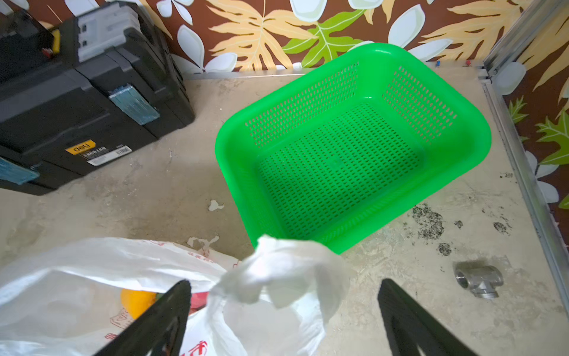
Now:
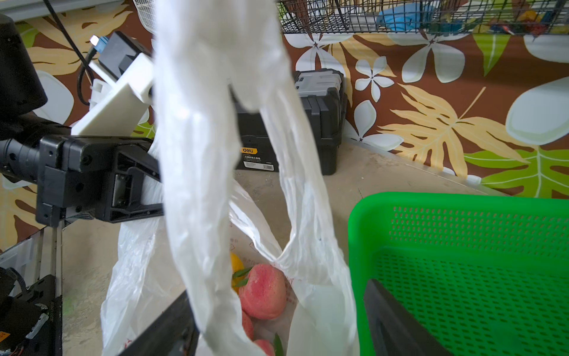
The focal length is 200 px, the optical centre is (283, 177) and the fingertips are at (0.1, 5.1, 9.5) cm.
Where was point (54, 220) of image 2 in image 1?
out of view
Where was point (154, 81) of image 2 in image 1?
out of view
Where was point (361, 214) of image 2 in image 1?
[224, 146]
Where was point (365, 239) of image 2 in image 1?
[240, 162]
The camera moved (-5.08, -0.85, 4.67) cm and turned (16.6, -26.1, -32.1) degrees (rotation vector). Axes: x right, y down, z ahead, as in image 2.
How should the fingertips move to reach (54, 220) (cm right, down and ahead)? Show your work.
In image 1: out of view, so can't triangulate
Estimated depth ≈ 14.7 cm
Right of the camera ≈ -16.9 cm
Down from the camera ≈ 3.0 cm
From the fingertips = (right, down, depth) − fingertips = (-16.9, 3.0, 14.7) − (0.1, 5.1, 9.5) = (-17.0, -2.1, 5.2) cm
Between the fingers? no
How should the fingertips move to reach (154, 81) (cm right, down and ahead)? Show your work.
In image 1: out of view, so can't triangulate
Estimated depth ≈ 16.2 cm
Right of the camera ≈ -10.5 cm
Down from the camera ≈ -7.3 cm
From the fingertips = (right, down, depth) − fingertips = (-10.5, -7.3, 16.2) − (0.1, 5.1, 9.5) = (-10.6, -12.4, 6.7) cm
Between the fingers? no
